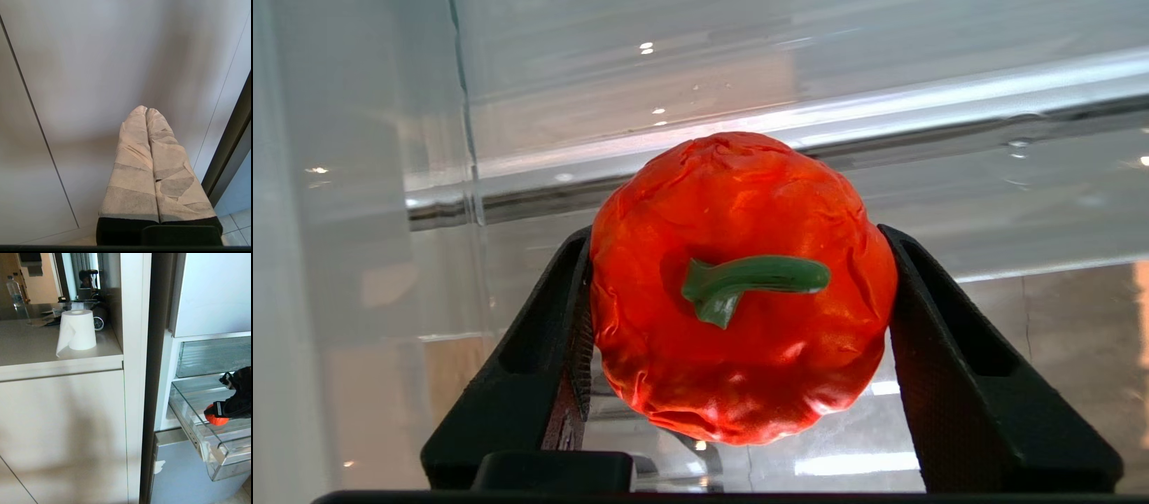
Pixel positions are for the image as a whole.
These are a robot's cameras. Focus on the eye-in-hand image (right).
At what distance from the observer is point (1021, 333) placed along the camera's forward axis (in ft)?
2.966

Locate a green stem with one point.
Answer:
[754,278]

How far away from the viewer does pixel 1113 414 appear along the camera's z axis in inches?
34.64

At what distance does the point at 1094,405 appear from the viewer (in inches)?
34.83
